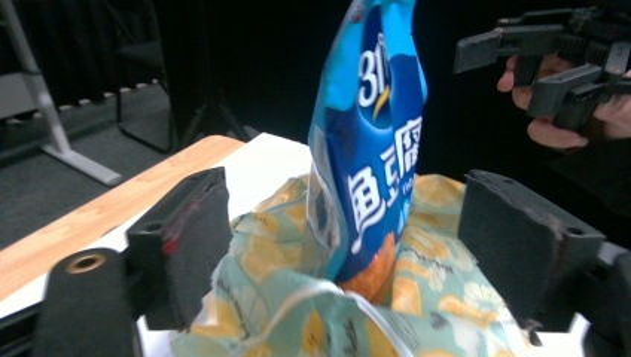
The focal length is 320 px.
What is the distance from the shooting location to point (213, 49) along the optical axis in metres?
1.27

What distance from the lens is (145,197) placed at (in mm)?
404

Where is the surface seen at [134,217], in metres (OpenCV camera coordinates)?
(-0.195, 0.042, 0.346)

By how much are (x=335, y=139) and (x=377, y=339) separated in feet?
0.26

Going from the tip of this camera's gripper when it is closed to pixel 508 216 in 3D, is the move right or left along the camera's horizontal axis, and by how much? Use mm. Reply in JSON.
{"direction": "right", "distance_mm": 38}

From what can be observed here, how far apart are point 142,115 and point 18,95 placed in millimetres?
647

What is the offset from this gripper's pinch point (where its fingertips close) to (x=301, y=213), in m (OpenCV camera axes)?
(-0.023, 0.024, 0.181)

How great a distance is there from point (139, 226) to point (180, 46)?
139.3 cm

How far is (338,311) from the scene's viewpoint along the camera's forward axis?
0.12 metres

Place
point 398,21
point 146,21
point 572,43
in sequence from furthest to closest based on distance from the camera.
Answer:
point 146,21 > point 572,43 > point 398,21

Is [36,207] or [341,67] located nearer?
[341,67]

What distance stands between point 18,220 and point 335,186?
1485 mm

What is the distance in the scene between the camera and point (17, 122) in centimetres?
168.2

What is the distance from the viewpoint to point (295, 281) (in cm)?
13.8

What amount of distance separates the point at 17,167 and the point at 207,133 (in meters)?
0.83

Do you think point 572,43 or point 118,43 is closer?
point 572,43

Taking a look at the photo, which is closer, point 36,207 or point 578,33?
point 578,33

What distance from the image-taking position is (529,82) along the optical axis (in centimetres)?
28.3

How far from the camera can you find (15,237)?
110.1 centimetres

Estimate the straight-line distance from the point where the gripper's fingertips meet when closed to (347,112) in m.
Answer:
0.04

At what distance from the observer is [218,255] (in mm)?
89

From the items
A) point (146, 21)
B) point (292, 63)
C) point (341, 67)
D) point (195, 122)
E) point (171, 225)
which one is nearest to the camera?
point (171, 225)

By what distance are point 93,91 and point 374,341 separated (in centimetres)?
239.7

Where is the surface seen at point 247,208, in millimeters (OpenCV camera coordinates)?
(-79, 35, 378)

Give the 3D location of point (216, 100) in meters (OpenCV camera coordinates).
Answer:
(-0.430, -0.341, 1.399)

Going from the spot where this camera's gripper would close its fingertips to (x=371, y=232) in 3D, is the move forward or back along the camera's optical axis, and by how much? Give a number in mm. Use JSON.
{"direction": "forward", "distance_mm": 71}

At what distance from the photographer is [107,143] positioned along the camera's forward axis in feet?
5.36
